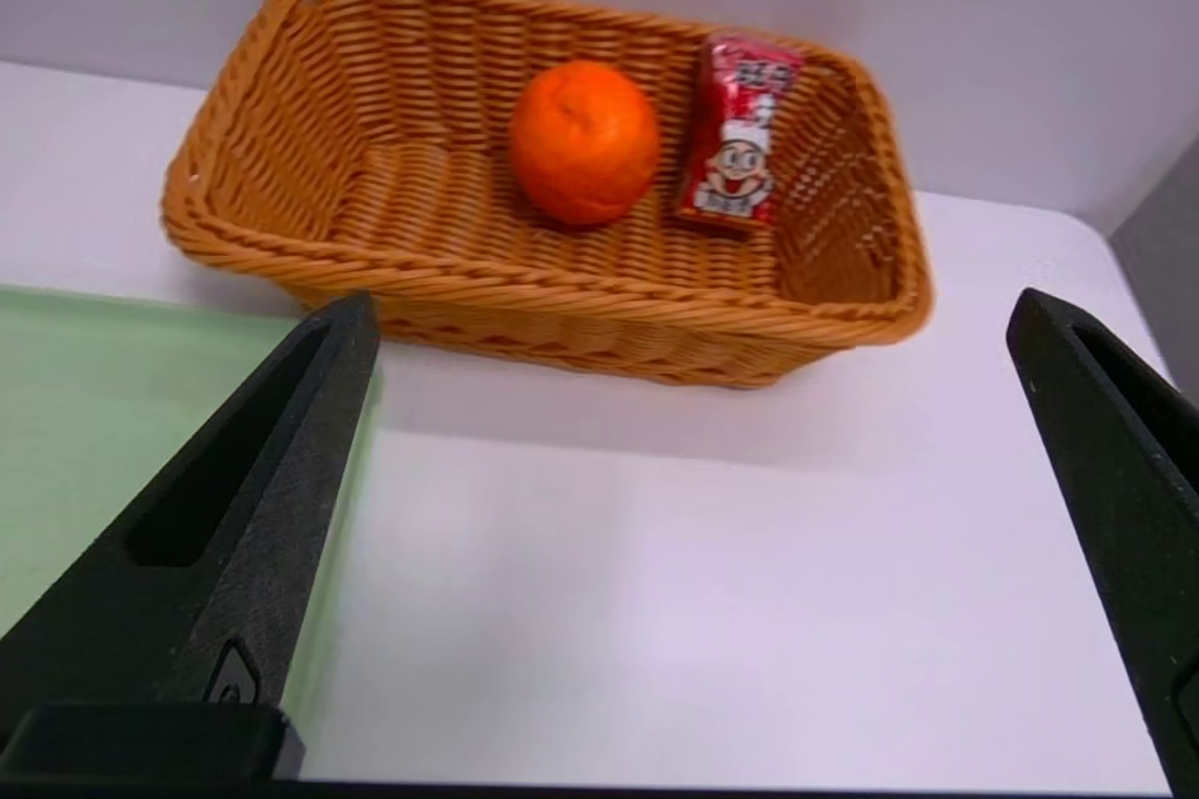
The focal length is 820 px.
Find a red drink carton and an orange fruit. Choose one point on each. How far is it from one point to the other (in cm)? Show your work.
Red drink carton: at (736, 137), depth ≈ 38.2 cm
Orange fruit: at (584, 143), depth ≈ 36.3 cm
Gap in the image plane ≈ 7.0 cm
Depth gap = 38.2 − 36.3 = 1.9 cm
Distance = √(gap in the image plane² + depth gap²) = √(7.0² + 1.9²) = 7.3 cm
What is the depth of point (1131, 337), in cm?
46.1
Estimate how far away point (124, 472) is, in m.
0.316
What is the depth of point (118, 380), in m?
0.340
